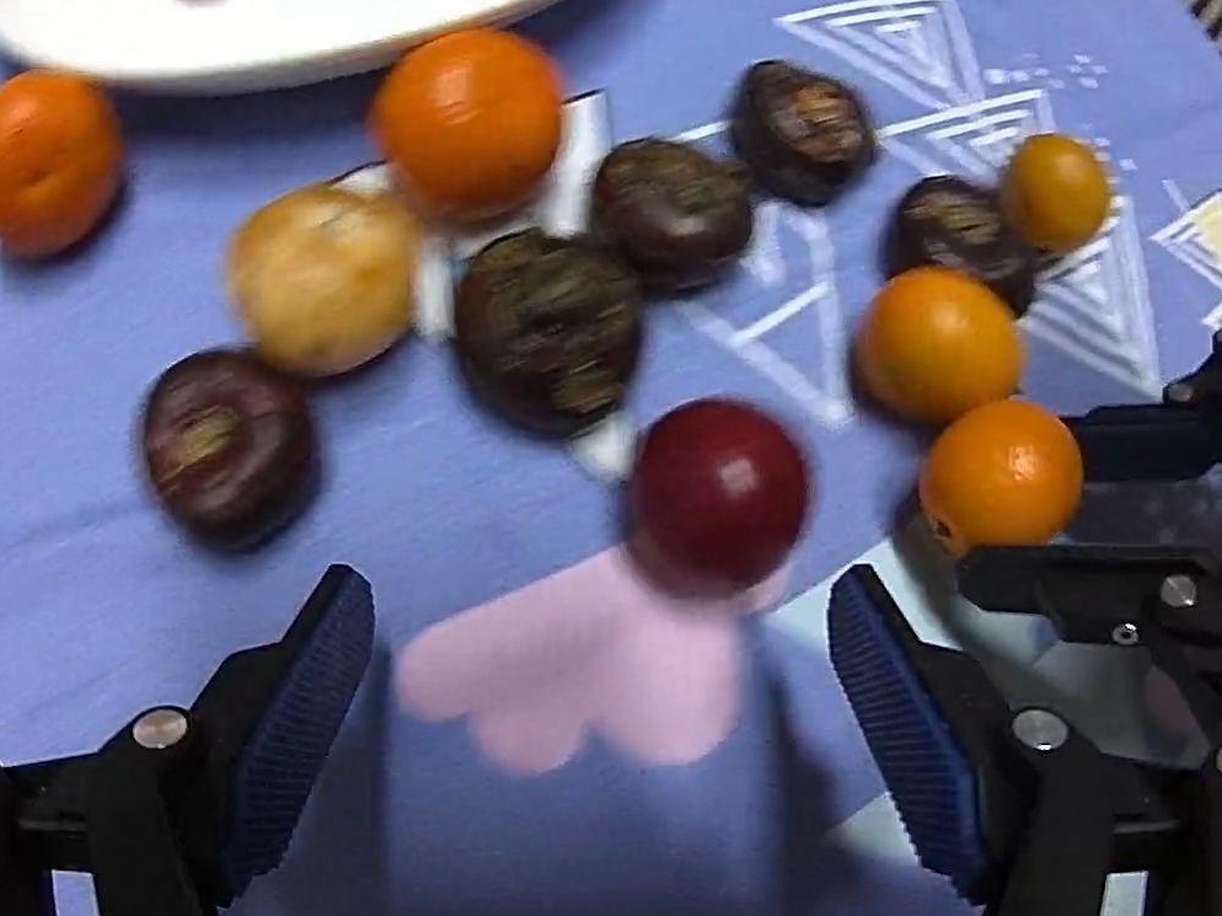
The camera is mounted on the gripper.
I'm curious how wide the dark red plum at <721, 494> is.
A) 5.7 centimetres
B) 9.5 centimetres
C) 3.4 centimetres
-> C)
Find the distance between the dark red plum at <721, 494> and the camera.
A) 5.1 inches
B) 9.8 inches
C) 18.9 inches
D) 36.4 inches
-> A)
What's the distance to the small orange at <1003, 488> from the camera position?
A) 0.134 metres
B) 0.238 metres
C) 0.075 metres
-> A)
